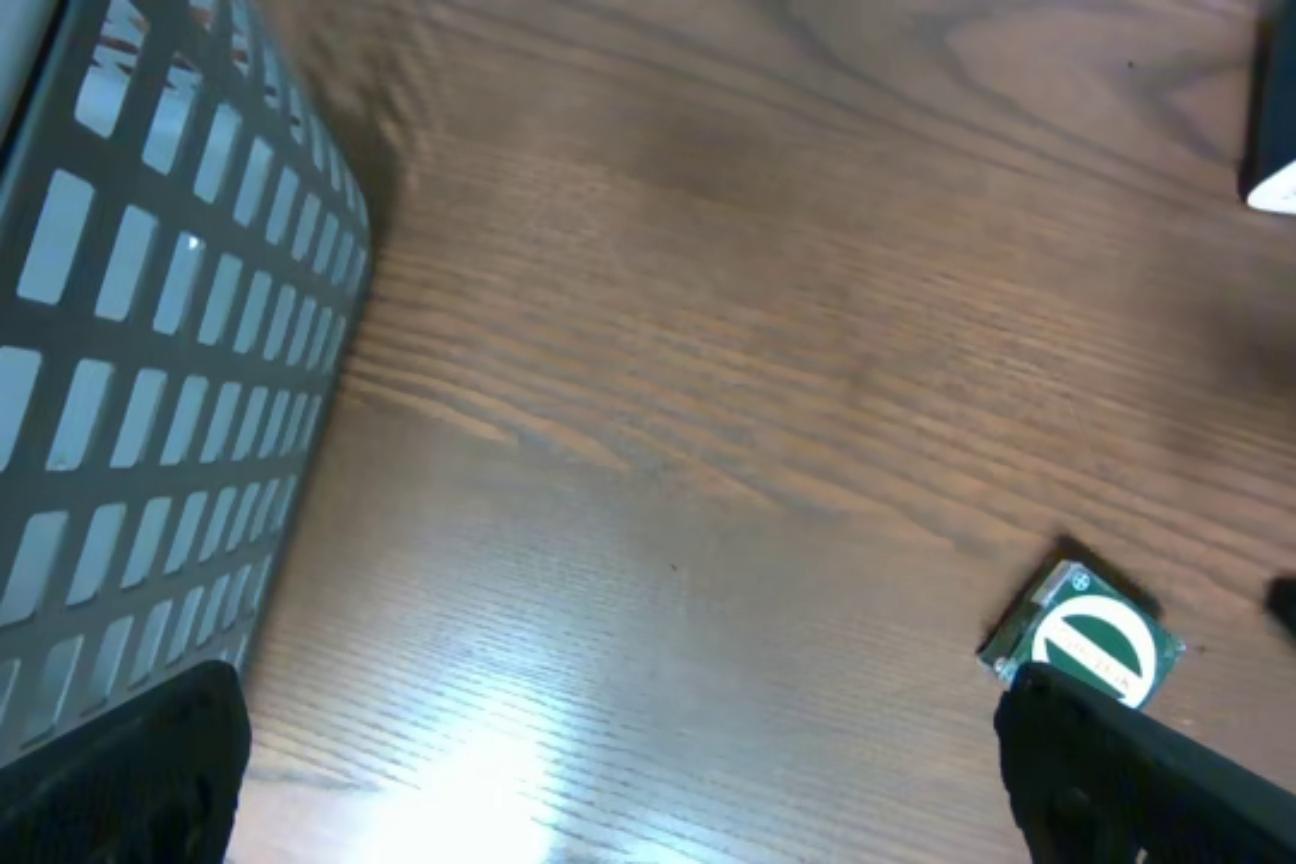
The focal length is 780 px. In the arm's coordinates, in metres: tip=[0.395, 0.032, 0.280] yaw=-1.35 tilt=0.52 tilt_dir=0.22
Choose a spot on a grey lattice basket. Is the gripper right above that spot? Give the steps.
Grey lattice basket: pixel (106, 226)
Going straight down, the gripper lands at: (611, 540)
Offset right in the picture: about -0.111 m
Offset up in the picture: about 0.083 m
Picture right, in the arm's axes = (cos(yaw), sin(yaw)) = (cos(-1.35), sin(-1.35)) = (0.219, -0.976)
Picture up, in the arm's axes = (-sin(yaw), cos(yaw)) = (0.976, 0.219)
Move = offset right * picture right + offset up * picture up = -0.111 * (0.219, -0.976) + 0.083 * (0.976, 0.219) = (0.057, 0.127) m
Target = tip + move = (0.395, 0.032) + (0.057, 0.127) = (0.452, 0.159) m
Distance to move = sqrt(0.057^2 + 0.127^2) = 0.139 m
Lined up (within 0.02 m)? 0.139 >= 0.02, so no
